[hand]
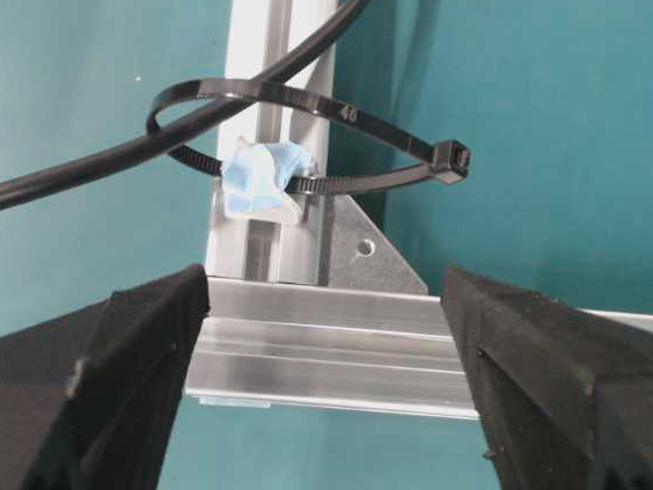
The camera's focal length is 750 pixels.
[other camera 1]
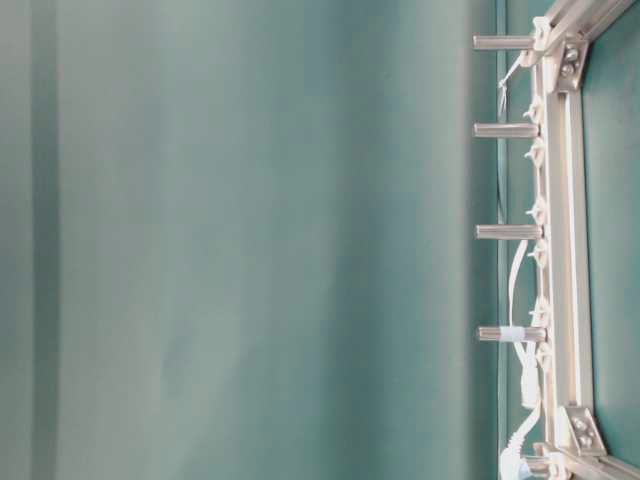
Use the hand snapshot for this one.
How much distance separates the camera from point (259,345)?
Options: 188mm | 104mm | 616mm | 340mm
188mm
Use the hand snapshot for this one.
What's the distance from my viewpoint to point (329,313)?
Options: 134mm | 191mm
191mm
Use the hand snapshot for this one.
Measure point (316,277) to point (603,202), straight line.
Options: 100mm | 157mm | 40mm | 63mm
100mm
